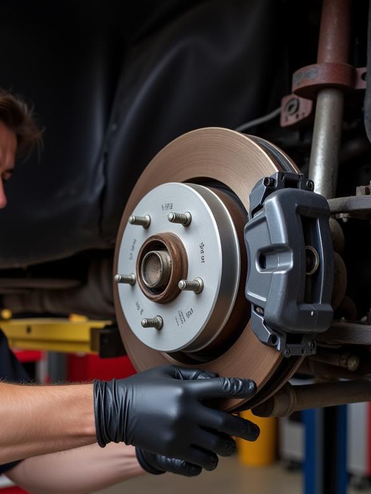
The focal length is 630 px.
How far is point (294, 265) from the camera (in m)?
0.494
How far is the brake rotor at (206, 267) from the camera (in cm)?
57.6
